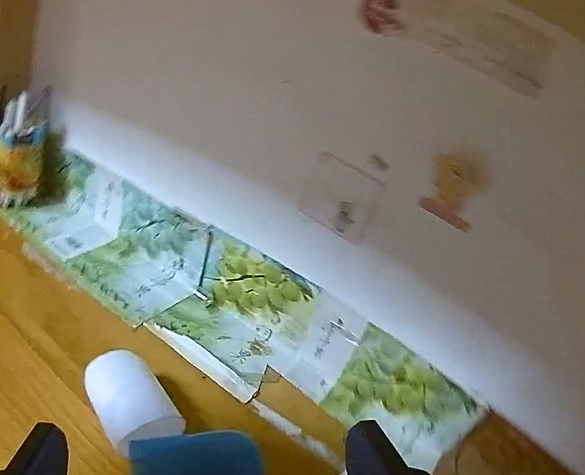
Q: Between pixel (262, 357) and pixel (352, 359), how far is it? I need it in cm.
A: 10.3 cm
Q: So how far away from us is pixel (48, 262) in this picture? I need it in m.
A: Looks like 0.502 m.
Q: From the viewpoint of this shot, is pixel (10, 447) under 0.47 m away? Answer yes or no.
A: Yes
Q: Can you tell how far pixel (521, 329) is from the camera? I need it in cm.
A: Around 35.7 cm.
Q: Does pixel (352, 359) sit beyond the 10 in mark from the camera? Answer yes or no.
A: Yes
